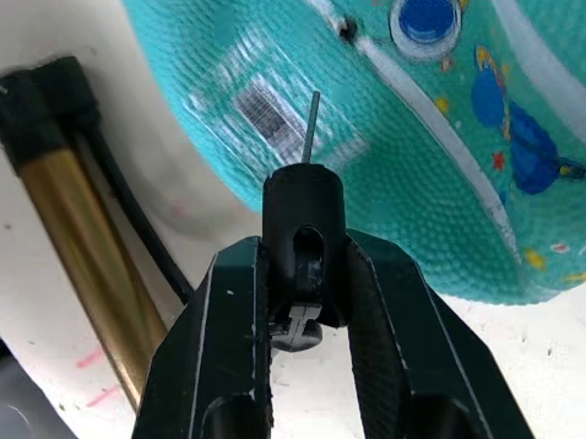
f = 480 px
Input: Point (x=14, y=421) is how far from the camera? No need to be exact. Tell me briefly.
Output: Close to 34 centimetres.
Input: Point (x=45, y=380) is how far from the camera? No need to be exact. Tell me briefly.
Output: Close to 24 centimetres.
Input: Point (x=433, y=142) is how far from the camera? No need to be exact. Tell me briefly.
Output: Close to 13 centimetres.
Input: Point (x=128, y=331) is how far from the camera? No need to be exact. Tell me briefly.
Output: Close to 21 centimetres.
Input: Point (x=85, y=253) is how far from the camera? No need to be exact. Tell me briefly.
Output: Close to 21 centimetres.
